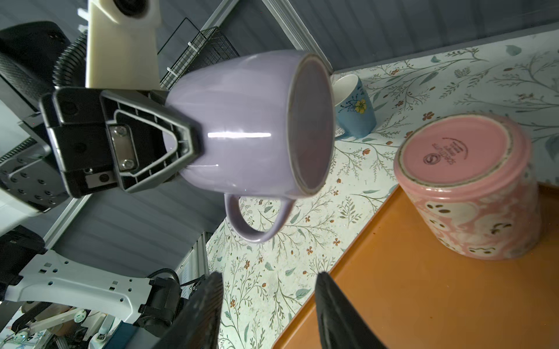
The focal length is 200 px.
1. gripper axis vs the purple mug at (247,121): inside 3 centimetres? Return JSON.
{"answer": false}
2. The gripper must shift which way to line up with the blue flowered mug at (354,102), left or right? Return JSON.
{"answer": "right"}
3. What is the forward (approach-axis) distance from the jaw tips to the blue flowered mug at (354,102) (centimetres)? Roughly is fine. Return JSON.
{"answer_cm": 30}
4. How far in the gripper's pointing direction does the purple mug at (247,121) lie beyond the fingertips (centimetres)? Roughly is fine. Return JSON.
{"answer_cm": 3}
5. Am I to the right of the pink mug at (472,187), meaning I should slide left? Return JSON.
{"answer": false}
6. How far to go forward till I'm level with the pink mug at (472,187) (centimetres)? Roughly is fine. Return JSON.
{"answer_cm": 6}
